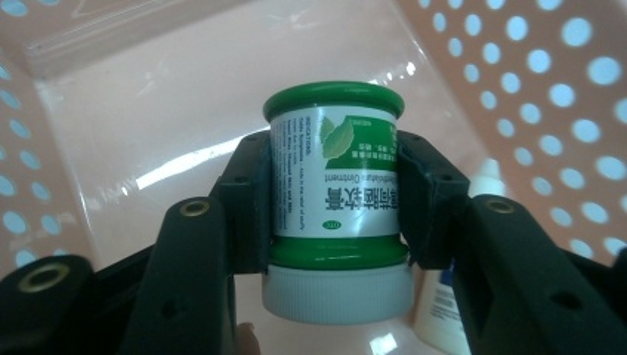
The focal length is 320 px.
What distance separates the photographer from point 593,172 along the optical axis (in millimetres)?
117

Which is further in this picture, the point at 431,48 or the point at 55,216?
the point at 431,48

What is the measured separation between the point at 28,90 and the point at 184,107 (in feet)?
0.24

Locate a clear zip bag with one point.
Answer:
[111,45]

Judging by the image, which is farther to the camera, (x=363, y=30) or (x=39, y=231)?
(x=363, y=30)

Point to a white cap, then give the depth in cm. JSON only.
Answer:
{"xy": [337, 298], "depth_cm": 8.0}

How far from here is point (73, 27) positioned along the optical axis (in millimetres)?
167

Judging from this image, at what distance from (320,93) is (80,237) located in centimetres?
13.4

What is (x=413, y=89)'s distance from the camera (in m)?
0.17

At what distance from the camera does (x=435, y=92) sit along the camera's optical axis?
17.0 centimetres

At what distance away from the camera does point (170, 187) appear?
0.16m

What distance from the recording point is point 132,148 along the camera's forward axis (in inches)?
6.26

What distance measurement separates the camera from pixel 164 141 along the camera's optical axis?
0.527 feet

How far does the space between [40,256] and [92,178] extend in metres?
0.05

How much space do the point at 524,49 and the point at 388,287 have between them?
0.348ft

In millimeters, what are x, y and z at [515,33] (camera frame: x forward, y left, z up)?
(122, -77, 56)

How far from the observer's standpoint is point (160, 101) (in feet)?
0.54

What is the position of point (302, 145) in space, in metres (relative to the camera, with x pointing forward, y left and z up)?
(0.077, 0.003, 0.008)

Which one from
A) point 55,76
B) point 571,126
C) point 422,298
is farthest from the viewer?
point 55,76
